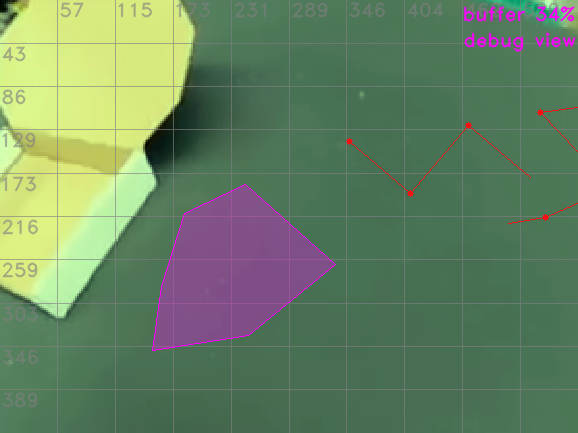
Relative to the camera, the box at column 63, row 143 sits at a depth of 41.1 centimetres.
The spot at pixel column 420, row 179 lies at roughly 37.2 centimetres from the camera.
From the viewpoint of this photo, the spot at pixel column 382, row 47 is 48.5 centimetres away.
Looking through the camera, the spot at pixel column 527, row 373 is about 27.3 centimetres away.
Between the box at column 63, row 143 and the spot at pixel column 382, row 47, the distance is 34.0 centimetres.
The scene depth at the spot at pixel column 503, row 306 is 30.3 centimetres.
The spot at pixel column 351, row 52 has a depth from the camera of 48.4 centimetres.
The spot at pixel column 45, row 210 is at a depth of 40.3 centimetres.
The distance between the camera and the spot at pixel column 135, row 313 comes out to 32.8 centimetres.
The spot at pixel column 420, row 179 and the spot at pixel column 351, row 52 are 18.8 centimetres apart.
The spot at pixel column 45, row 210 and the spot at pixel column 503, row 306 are 39.8 centimetres apart.
